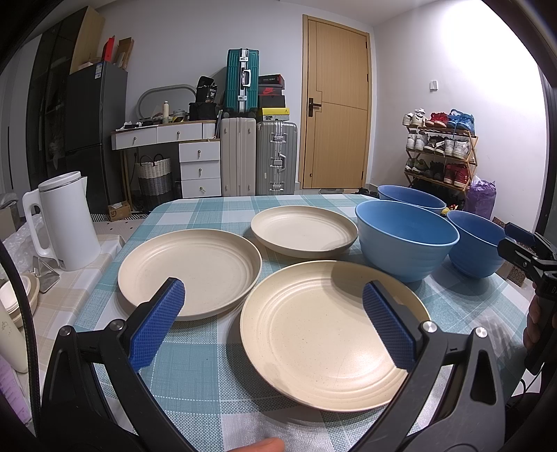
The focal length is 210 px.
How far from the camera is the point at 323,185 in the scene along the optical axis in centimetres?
287.8

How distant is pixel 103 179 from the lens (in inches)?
64.60

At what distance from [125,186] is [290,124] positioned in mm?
1787

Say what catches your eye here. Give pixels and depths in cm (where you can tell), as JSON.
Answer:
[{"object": "table", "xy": [195, 362], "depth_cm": 17.1}, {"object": "white kettle", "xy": [64, 223]}]

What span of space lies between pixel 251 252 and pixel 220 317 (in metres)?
0.128

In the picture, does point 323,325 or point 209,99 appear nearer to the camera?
point 323,325

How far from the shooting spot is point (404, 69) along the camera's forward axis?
1.896 m

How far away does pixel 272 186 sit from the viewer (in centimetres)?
206.3

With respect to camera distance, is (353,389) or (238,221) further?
(238,221)

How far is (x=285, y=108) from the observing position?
6.341ft

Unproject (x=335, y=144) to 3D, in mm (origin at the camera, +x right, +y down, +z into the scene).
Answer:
(855, -1002, 2690)

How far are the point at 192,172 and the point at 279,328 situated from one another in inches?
75.75

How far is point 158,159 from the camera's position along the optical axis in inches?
76.58

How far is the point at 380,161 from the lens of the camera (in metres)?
2.770

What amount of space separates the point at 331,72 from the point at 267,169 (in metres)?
1.748

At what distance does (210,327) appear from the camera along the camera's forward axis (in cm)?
21.9

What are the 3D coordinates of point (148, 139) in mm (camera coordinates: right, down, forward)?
(-1166, -735, 1659)
